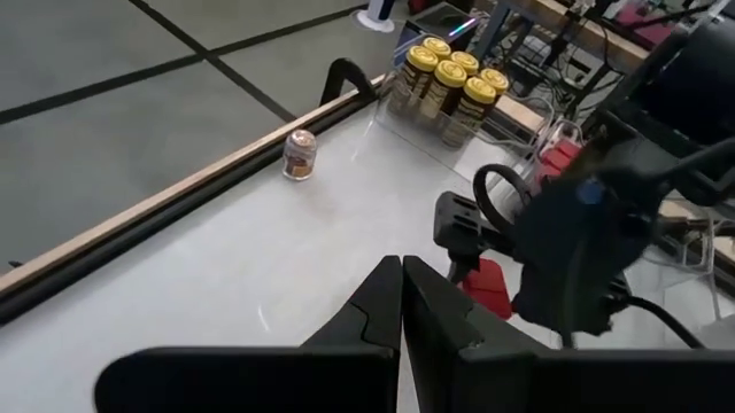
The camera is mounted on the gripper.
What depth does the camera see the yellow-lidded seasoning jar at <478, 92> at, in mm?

554

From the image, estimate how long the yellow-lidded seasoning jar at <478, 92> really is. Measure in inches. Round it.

4

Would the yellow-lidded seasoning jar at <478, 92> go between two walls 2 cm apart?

no

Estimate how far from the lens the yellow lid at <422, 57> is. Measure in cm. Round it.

57

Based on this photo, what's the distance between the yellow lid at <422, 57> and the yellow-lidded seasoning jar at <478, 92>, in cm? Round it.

10

